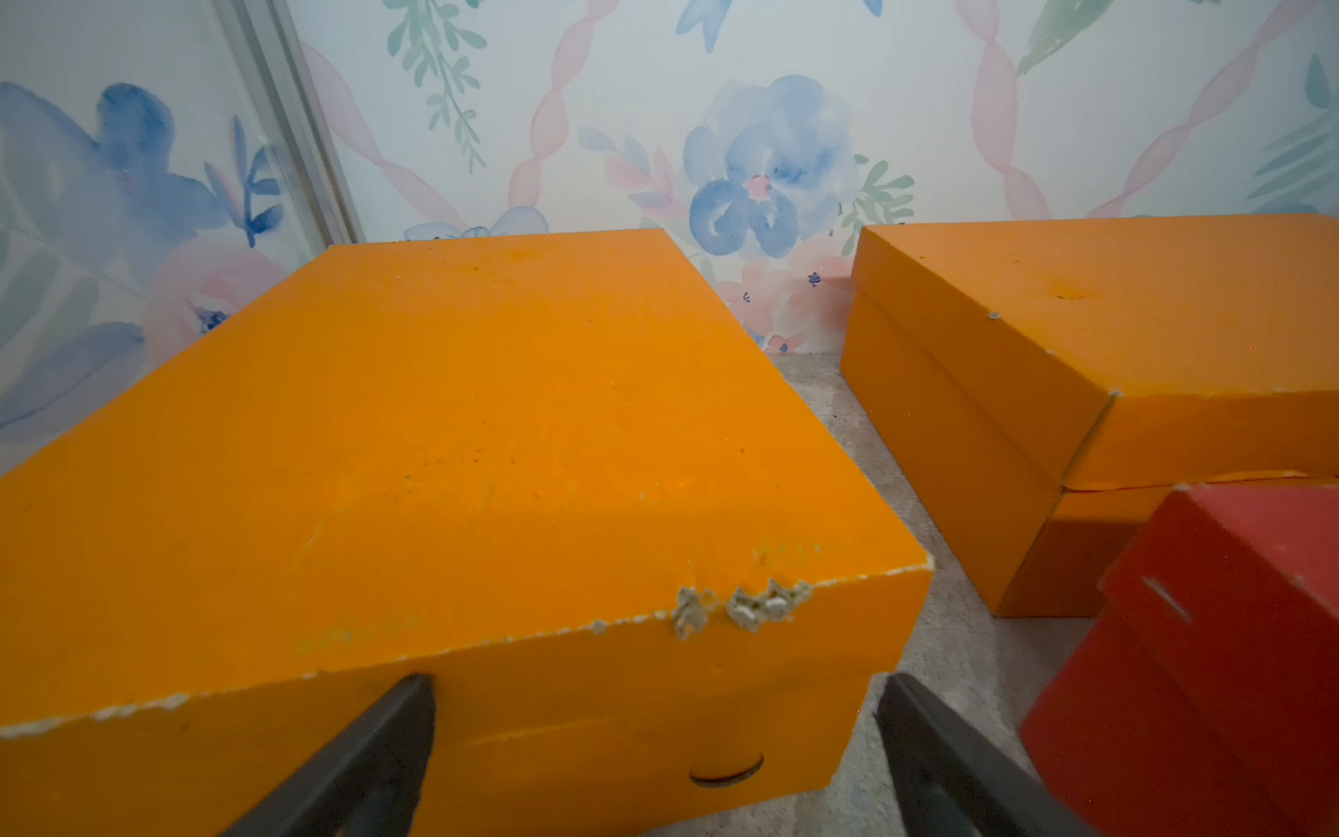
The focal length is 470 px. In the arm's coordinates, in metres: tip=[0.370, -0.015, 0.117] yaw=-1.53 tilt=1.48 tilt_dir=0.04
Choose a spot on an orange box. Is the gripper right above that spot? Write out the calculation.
Orange box: at (457, 469)
Where the gripper would land: (660, 692)
Offset right in the image ≈ -0.059 m
Offset up in the image ≈ 0.057 m
Image right, in the arm's axes = (cos(yaw), sin(yaw)) = (cos(-1.53), sin(-1.53)) = (0.041, -0.999)
Image up, in the arm's axes = (-sin(yaw), cos(yaw)) = (0.999, 0.041)
Move = offset right × image right + offset up × image up = -0.059 × (0.041, -0.999) + 0.057 × (0.999, 0.041) = (0.055, 0.061) m
Goal = tip + move = (0.370, -0.015) + (0.055, 0.061) = (0.425, 0.046) m
Length of the move = √(0.055² + 0.061²) = 0.082 m
Lined up (within 0.02 m)? 0.082 ≥ 0.02, so no
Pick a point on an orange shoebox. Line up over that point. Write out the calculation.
Orange shoebox: at (1076, 364)
Where the gripper would land: (660, 692)
Offset right in the image ≈ 0.156 m
Offset up in the image ≈ 0.104 m
Image right, in the arm's axes = (cos(yaw), sin(yaw)) = (cos(-1.53), sin(-1.53)) = (0.041, -0.999)
Image up, in the arm's axes = (-sin(yaw), cos(yaw)) = (0.999, 0.041)
Move = offset right × image right + offset up × image up = 0.156 × (0.041, -0.999) + 0.104 × (0.999, 0.041) = (0.110, -0.152) m
Goal = tip + move = (0.370, -0.015) + (0.110, -0.152) = (0.480, -0.167) m
Length of the move = √(0.110² + (-0.152)²) = 0.188 m
Lined up before the move (within 0.02 m)? 0.188 ≥ 0.02, so no
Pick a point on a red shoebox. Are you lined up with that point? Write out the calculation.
Red shoebox: at (1178, 734)
Where the gripper would land: (660, 692)
Offset right in the image ≈ 0.135 m
Offset up in the image ≈ 0.009 m, ignoring height (the point only appears below the landing spot because of the viewpoint)
Image right, in the arm's axes = (cos(yaw), sin(yaw)) = (cos(-1.53), sin(-1.53)) = (0.041, -0.999)
Image up, in the arm's axes = (-sin(yaw), cos(yaw)) = (0.999, 0.041)
Move = offset right × image right + offset up × image up = 0.135 × (0.041, -0.999) + 0.009 × (0.999, 0.041) = (0.015, -0.134) m
Goal = tip + move = (0.370, -0.015) + (0.015, -0.134) = (0.385, -0.149) m
Length of the move = √(0.015² + (-0.134)²) = 0.135 m
Lined up (within 0.02 m)? 0.135 ≥ 0.02, so no
